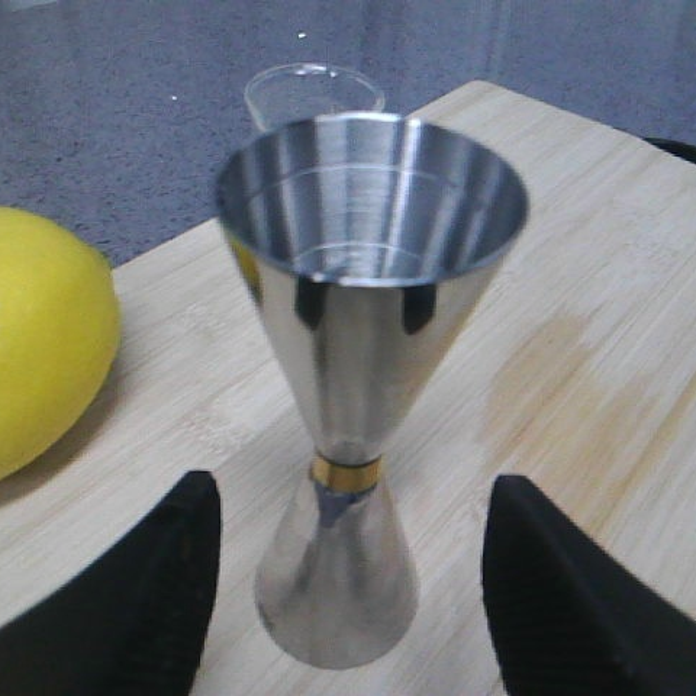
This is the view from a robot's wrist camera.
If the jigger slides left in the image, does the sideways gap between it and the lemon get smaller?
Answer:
Yes.
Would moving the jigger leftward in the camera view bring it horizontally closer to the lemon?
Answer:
Yes.
